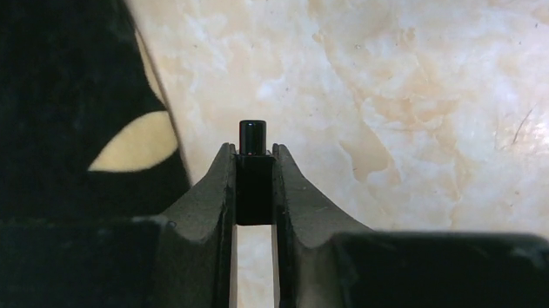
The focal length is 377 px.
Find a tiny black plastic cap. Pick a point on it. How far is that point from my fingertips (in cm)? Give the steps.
Where the fingertips would meet: at (257, 155), depth ≈ 14.9 cm
Tiny black plastic cap: at (252, 136), depth ≈ 13.7 cm
Forward = object depth - fingertip depth = 13.7 - 14.9 = -1.2 cm
Right of the fingertips ≈ -0.2 cm
Down from the fingertips ≈ -0.8 cm
Straight-line distance = √(forward² + right² + down²) = √((-1.2)² + (-0.2)² + (-0.8)²) = 1.5 cm
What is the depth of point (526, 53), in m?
0.17
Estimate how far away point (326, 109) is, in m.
0.24
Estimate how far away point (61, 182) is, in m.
0.26
